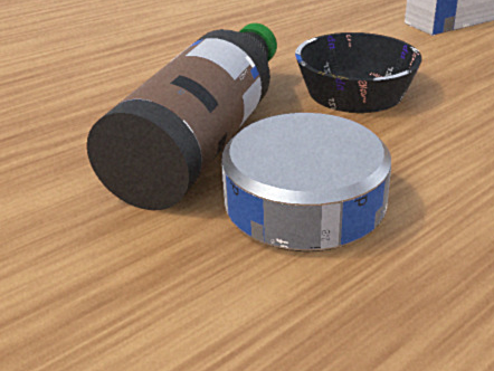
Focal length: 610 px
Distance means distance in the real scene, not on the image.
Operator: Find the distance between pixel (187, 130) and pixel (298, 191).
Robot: About 6.8 centimeters.
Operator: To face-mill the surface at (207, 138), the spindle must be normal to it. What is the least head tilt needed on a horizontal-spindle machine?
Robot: About 12°.
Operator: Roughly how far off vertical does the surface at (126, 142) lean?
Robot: About 0°.
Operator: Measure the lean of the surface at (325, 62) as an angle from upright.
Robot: About 20°.
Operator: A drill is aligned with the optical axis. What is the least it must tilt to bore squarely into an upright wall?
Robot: About 34°.
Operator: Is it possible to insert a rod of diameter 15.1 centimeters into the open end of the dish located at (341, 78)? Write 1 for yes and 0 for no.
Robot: 0
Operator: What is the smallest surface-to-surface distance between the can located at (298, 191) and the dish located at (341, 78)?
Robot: About 5.9 centimeters.
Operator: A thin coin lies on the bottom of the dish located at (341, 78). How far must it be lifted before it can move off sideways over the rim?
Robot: About 2.6 centimeters.
